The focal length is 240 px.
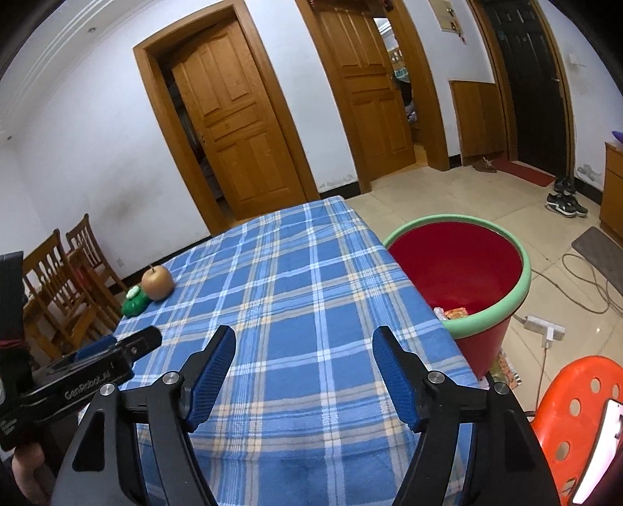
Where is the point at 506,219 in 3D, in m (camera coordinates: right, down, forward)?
(1.235, -0.292, 1.082)

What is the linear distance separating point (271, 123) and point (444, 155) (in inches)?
64.40

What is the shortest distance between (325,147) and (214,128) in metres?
1.053

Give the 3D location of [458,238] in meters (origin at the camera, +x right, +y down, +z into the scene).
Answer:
(0.271, -0.051, 0.367)

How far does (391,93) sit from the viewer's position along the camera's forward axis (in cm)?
183.1

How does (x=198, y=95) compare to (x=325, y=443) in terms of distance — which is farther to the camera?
(x=198, y=95)

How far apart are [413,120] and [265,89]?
2.123 metres

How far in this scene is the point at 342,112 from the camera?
5.202 feet

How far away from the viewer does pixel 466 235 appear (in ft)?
1.154

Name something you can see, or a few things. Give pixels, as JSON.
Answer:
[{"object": "red green-rimmed bucket", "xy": [522, 276]}]

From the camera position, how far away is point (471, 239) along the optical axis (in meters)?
0.347

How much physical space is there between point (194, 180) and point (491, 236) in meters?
1.974

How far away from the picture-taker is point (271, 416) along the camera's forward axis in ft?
0.598

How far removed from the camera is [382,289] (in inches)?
10.46

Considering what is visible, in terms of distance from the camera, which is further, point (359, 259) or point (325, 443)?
point (359, 259)

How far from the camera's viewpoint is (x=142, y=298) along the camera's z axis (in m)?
0.415

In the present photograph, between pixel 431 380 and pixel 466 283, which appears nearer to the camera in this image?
pixel 431 380

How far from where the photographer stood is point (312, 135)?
1.654 m
